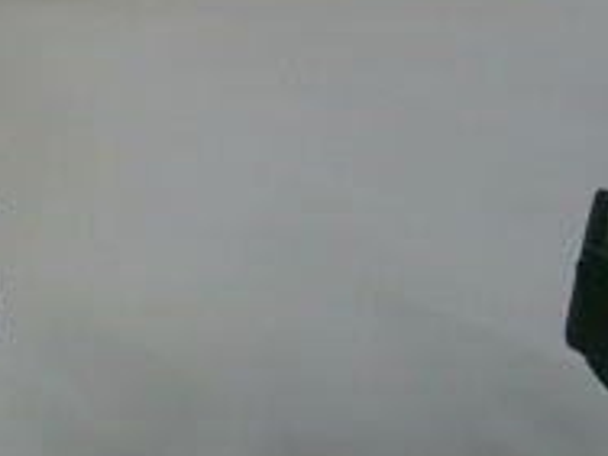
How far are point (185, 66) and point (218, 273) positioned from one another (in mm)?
96

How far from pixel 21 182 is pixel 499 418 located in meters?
0.146

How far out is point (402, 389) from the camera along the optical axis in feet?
0.523

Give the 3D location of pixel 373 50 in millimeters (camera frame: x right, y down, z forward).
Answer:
(24, -63, 249)

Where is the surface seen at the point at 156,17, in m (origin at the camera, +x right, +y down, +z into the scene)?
(-0.058, -0.083, 0.269)

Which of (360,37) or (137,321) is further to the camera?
(360,37)

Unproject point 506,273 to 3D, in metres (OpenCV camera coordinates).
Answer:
(0.048, 0.011, 0.181)

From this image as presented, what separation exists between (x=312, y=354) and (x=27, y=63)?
0.535ft

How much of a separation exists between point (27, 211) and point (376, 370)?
108 mm

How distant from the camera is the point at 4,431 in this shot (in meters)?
0.151

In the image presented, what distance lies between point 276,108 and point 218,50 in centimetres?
4.2

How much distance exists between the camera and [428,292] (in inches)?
6.96

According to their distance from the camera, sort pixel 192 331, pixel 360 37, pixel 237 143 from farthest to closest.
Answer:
pixel 360 37
pixel 237 143
pixel 192 331

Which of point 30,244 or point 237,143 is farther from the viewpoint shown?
point 237,143

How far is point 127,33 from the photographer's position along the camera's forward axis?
26.1 centimetres

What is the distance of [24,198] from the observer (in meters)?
0.200

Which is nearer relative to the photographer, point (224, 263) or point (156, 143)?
point (224, 263)

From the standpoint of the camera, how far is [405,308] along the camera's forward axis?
0.174m

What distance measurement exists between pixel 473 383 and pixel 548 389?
1.5 cm

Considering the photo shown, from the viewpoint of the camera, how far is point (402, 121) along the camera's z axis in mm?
222

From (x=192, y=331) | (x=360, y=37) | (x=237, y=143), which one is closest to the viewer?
(x=192, y=331)

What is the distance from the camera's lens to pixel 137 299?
17.6 centimetres

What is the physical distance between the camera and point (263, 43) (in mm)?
253
